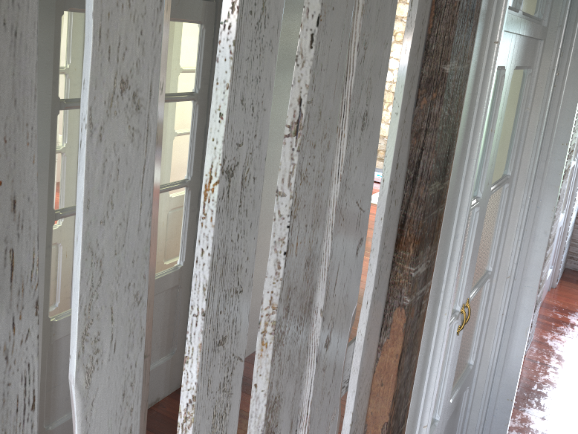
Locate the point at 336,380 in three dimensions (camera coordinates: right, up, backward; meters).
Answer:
(0.09, -0.32, -1.31)

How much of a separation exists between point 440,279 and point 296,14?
2326 mm

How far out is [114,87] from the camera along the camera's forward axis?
1.93 feet

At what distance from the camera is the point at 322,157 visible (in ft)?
3.29

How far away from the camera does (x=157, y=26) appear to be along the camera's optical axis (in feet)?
2.01

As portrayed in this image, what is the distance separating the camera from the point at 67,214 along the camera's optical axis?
265cm

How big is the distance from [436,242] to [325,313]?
52cm

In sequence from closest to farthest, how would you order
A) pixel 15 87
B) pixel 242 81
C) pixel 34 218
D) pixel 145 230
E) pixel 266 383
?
pixel 15 87 < pixel 34 218 < pixel 145 230 < pixel 242 81 < pixel 266 383

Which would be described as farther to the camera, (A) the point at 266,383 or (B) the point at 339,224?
(B) the point at 339,224

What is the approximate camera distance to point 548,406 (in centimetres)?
396

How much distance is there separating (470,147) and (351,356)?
62 centimetres

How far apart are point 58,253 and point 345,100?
125 inches

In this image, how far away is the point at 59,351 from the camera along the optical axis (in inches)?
112

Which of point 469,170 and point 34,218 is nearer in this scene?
point 34,218

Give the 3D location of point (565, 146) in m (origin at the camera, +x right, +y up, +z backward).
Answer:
(1.18, 0.30, -2.74)

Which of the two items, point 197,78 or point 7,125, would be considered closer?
point 7,125

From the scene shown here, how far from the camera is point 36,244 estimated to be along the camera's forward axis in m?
0.55

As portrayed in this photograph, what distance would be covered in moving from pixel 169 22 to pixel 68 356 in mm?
2522

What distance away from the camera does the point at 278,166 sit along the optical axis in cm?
387

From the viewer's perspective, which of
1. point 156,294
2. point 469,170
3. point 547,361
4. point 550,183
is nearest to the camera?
point 469,170

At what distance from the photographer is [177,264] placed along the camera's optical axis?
3.43m

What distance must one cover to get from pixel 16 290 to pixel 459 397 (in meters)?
2.46

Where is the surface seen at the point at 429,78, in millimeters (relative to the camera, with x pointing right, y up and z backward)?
(295, 291, -1358)
